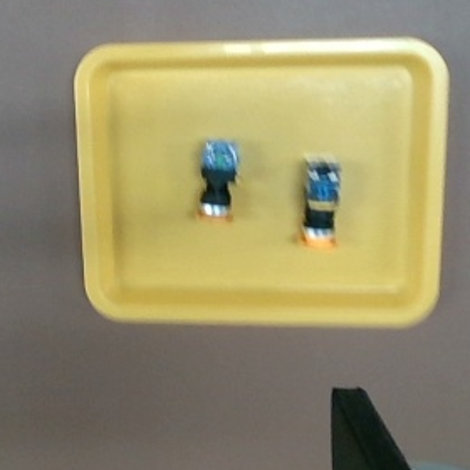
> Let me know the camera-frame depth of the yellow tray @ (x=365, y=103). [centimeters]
about 60.3 centimeters
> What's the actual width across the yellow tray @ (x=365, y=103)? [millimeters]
about 334 millimeters
